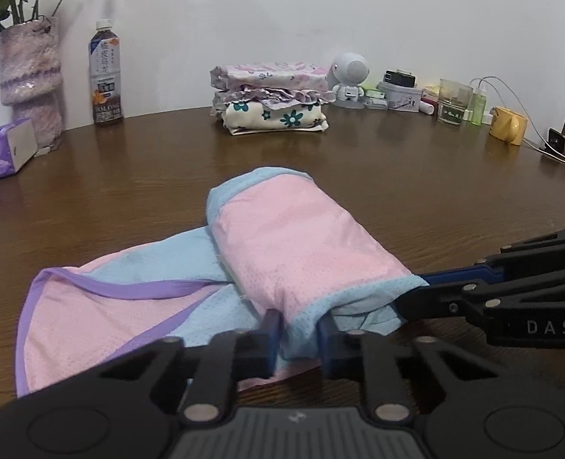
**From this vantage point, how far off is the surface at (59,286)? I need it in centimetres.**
19.3 centimetres

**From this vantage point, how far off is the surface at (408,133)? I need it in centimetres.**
56.8 centimetres

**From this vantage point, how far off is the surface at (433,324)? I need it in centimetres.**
19.1 centimetres

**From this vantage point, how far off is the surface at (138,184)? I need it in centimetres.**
33.5 centimetres

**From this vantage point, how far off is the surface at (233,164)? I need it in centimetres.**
38.9 centimetres

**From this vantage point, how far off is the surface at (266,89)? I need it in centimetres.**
45.6 centimetres

